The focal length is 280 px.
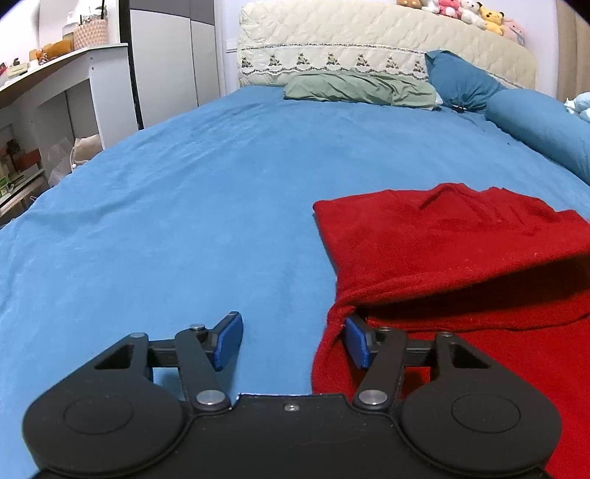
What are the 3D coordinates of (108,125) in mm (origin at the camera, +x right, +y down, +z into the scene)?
(-542, -385, 606)

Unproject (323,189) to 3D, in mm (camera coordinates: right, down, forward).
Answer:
(33, -72, 291)

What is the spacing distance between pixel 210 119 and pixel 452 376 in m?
0.711

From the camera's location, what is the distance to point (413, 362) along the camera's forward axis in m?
0.095

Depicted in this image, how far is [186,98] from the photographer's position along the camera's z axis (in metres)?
1.061

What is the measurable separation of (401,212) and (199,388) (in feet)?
0.735

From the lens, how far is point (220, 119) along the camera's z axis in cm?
60.8

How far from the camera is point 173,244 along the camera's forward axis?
21.3cm

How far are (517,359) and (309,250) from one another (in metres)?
0.168

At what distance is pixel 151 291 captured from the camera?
17.2 cm

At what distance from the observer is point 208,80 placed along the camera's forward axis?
1.232 meters

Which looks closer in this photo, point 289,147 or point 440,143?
point 289,147

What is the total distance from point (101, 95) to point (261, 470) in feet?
2.901

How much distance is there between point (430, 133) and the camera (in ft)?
1.836

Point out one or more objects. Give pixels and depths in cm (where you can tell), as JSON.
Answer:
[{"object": "cream headboard", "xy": [369, 44], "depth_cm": 104.9}, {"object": "blue bed sheet", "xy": [184, 206], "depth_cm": 26.4}, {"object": "red knit garment", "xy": [454, 258], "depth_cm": 16.8}, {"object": "blue bolster", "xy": [546, 125]}, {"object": "green pillow", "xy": [361, 87], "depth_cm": 89.4}]

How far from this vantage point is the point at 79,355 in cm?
12.7

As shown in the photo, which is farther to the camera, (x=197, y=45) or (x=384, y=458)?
(x=197, y=45)

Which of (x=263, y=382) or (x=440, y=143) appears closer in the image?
(x=263, y=382)
